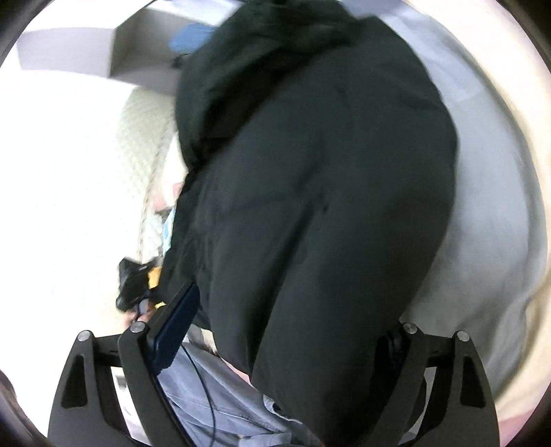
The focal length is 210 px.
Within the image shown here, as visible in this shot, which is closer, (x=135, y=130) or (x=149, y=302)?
(x=149, y=302)

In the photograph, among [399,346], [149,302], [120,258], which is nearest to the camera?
[399,346]

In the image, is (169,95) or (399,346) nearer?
(399,346)

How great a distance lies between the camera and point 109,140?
2.919 feet

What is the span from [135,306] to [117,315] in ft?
2.59

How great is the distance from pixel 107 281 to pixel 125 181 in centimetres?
55.1

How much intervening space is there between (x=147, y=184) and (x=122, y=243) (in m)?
0.35

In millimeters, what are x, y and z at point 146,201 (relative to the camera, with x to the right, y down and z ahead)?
(-682, -136, 1004)

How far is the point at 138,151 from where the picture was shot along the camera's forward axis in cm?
98.1

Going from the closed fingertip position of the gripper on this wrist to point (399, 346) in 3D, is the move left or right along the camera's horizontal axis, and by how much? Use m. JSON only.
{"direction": "right", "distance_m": 0.052}

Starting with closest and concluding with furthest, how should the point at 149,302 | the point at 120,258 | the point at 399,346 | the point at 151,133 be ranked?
the point at 399,346 → the point at 149,302 → the point at 120,258 → the point at 151,133

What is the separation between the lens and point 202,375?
31.5 cm

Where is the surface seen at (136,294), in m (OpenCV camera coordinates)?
(-0.281, 0.140, 0.356)

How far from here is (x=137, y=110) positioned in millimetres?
973

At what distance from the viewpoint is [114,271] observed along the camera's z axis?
0.88 meters

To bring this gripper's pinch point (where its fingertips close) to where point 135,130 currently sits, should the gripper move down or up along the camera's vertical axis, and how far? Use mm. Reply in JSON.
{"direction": "up", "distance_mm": 607}

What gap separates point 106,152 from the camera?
87.9 centimetres

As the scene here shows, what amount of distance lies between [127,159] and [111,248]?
0.50 metres

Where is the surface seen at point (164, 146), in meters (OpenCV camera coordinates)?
(-0.633, -0.468, 1.071)

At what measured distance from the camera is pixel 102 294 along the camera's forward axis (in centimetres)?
82.1

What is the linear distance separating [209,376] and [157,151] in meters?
1.16

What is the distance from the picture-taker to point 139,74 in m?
0.99

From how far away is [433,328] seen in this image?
0.356 ft

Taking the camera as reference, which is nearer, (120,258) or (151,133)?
(120,258)

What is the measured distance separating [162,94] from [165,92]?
0.04 metres

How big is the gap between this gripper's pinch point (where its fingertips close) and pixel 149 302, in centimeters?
38.4

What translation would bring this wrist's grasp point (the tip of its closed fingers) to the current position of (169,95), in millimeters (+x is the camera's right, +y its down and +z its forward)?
(-698, -923, 979)
